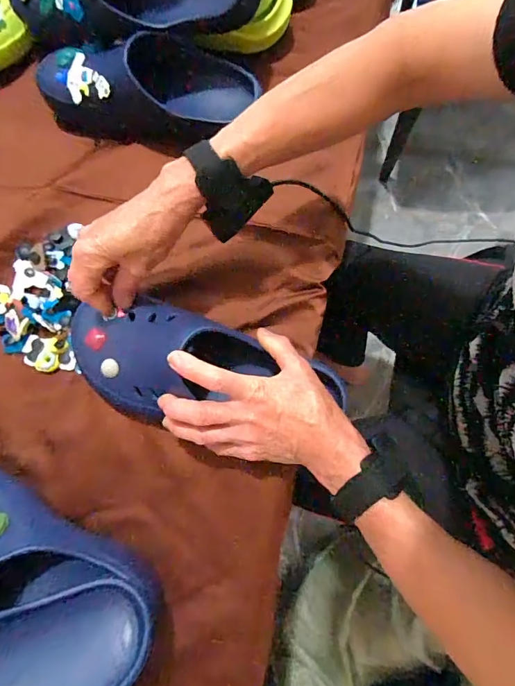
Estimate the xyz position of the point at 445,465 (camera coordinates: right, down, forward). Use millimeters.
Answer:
(248, 156, 515)

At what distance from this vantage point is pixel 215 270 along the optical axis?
44.8cm

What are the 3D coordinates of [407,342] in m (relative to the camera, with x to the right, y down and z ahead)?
(0.233, -0.005, 0.594)

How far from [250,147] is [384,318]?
38.3cm

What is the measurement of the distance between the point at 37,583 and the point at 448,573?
1.007 feet

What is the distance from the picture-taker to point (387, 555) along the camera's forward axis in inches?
11.67

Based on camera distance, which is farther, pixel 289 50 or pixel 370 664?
pixel 370 664

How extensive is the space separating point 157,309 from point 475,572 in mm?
334

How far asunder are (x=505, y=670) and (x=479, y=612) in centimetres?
2.8

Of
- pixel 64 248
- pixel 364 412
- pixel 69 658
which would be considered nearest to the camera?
pixel 69 658

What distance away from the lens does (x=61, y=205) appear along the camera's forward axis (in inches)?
18.88

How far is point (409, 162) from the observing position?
102.9 cm

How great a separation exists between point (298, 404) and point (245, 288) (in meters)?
0.162

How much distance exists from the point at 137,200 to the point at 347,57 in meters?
0.202

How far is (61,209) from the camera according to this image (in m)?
0.481

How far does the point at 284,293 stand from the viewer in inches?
17.09

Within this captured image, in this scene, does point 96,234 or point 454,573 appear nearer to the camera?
point 454,573

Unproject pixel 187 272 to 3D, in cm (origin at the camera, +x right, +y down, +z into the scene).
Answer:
(-7.8, -8.4, 45.3)

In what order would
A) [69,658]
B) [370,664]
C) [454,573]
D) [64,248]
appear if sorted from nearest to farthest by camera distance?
[454,573] → [69,658] → [64,248] → [370,664]

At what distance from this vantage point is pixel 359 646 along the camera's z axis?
77.8 centimetres

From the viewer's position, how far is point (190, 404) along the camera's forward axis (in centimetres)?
34.8

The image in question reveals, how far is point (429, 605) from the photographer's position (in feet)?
0.901

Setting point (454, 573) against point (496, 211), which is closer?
point (454, 573)
